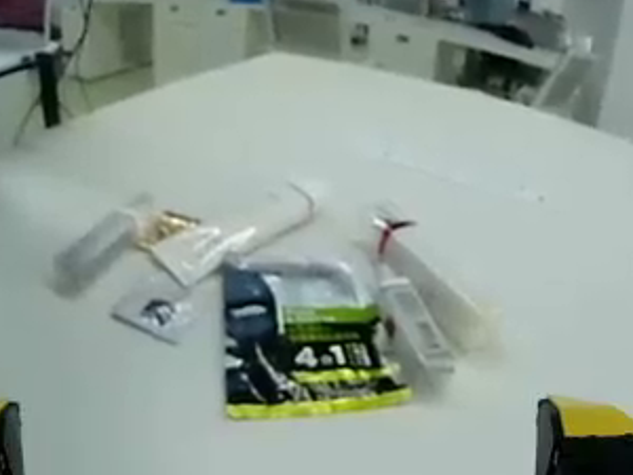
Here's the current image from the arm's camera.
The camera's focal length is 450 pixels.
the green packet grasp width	11.0 centimeters.
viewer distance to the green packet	29.8 centimeters.
